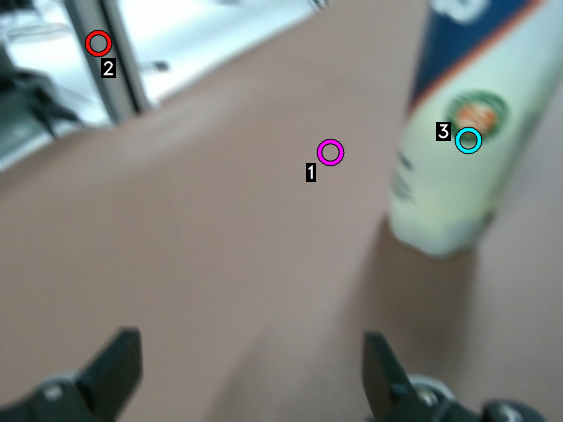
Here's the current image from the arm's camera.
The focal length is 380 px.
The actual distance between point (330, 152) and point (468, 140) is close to one hundred eighty-four millimetres.
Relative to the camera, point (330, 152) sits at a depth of three hundred seventy-six millimetres.
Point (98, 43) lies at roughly three hundred fifty-five millimetres from the camera.
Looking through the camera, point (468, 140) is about two hundred one millimetres away.
